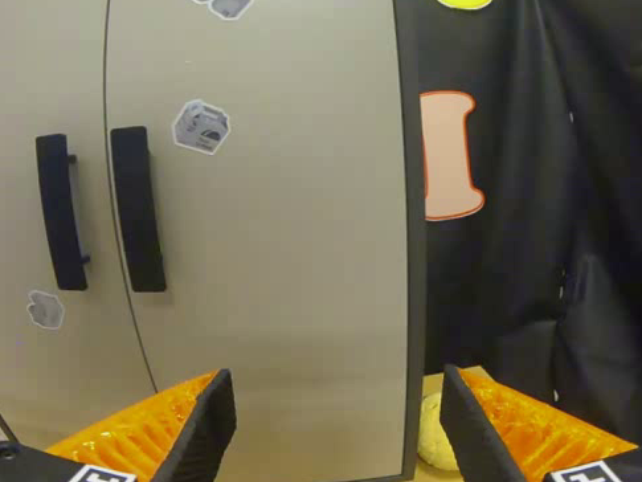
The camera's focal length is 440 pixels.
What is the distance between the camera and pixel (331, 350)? 42.2 cm.
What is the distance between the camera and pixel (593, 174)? 80.0 cm.
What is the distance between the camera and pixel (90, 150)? 33.5 cm.
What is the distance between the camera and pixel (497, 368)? 100.0 cm.
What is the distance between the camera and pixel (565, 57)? 78.6 cm.
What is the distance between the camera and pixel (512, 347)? 97.8 cm.
